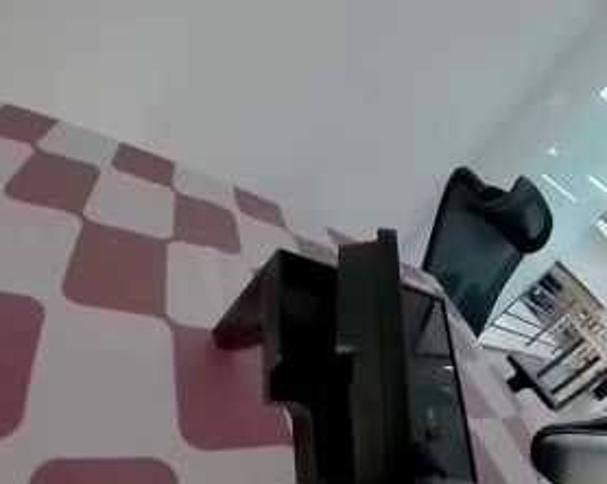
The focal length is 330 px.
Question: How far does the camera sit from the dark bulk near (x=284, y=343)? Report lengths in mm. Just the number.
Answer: 130

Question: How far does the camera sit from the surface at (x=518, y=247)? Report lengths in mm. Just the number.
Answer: 968

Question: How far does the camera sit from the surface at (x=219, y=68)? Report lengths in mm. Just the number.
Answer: 820

